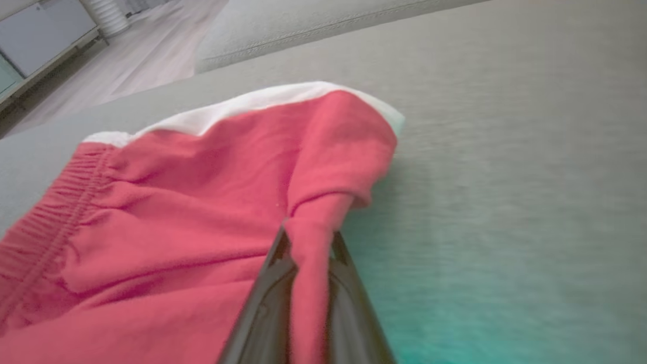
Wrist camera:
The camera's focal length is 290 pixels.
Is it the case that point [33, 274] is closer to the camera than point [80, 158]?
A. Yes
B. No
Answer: A
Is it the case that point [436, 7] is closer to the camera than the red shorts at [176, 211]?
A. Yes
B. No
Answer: B
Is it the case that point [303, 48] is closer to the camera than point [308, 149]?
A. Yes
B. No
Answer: B
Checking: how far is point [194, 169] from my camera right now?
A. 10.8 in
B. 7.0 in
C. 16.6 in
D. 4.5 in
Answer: D
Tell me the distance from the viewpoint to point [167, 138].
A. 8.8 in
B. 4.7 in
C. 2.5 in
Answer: B
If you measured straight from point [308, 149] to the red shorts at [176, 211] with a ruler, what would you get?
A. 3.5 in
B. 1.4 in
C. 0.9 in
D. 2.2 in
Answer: D
